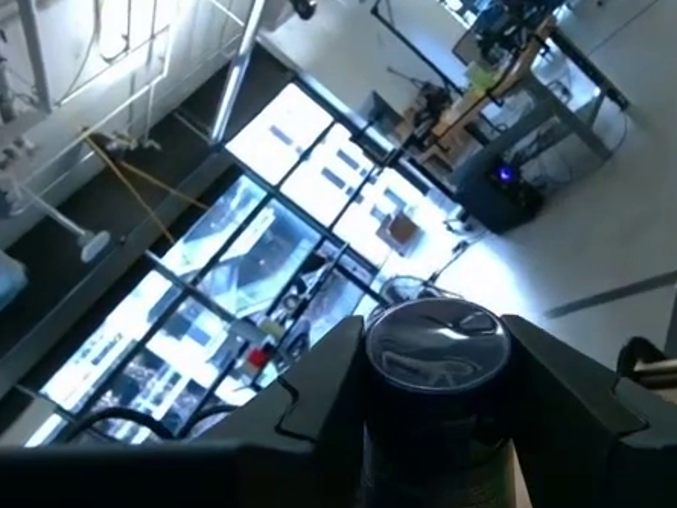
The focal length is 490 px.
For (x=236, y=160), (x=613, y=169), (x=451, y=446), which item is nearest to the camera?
(x=451, y=446)

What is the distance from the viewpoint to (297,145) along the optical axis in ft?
16.33

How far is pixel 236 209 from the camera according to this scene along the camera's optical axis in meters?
4.85

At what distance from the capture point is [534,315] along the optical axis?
2593 mm

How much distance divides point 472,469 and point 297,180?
16.092 feet

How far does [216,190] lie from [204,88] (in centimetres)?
103.8

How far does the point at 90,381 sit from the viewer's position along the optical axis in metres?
4.34

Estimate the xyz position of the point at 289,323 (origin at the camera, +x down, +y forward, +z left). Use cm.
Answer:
(62.4, 454.3, 42.6)

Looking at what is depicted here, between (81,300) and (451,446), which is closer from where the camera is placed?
(451,446)

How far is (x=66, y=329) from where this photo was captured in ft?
14.12

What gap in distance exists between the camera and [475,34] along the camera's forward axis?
3344mm

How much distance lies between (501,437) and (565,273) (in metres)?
2.78

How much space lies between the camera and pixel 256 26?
14.007 ft

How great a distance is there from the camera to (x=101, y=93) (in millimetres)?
3895

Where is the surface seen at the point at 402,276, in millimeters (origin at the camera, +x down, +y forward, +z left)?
(209, 4679, -615)

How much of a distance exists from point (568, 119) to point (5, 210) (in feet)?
11.91

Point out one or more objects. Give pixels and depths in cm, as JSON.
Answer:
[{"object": "dark round-capped bottle", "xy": [432, 387], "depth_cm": 8.0}]

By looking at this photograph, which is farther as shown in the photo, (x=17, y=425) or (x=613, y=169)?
(x=17, y=425)
